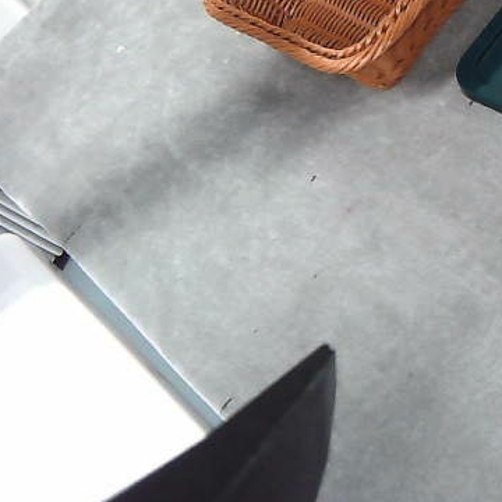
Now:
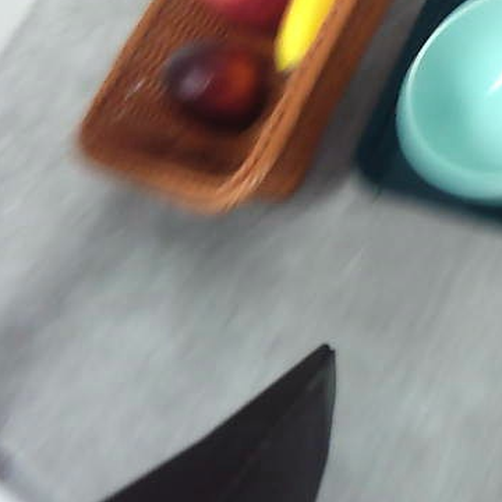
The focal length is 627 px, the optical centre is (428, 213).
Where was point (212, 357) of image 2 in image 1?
[289, 210]
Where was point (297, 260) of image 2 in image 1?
[386, 142]
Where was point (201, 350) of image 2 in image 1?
[279, 202]
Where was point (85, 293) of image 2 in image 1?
[175, 135]
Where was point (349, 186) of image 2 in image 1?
[448, 88]
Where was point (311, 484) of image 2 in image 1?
on the gripper
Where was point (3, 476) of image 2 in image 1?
[62, 278]
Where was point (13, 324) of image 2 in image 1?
[98, 149]
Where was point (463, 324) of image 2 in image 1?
out of view
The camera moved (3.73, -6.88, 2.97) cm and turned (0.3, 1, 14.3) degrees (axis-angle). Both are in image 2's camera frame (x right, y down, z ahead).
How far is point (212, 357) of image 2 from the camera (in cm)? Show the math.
In image 1: (289, 210)
Lens distortion: small
Without the rotation = (289, 210) rotated by (-0.3, -1, -14.3) degrees = (282, 249)
Shift in y = 249 - 357 = -108 px
Pixels from centre = 249 - 213 = 36 px
Depth = (focal length * move down - pixels from centre * move ahead) / shift = (627 * (-6.88) - 36 * 2.97) / (-108) = (-4313.76 - 106.92) / (-108) = -4420.68 / (-108) = 40.9 cm
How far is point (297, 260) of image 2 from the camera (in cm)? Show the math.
In image 1: (386, 142)
Lens distortion: small
Without the rotation = (386, 142) rotated by (-0.3, -1, -14.3) degrees = (359, 159)
Shift in y = 159 - 260 = -101 px
Pixels from centre = 159 - 213 = -54 px
Depth = (focal length * move down - pixels from centre * move ahead) / shift = (627 * (-6.88) - (-54) * 2.97) / (-101) = (-4313.76 - (-160.38)) / (-101) = -4153.38 / (-101) = 41.1 cm
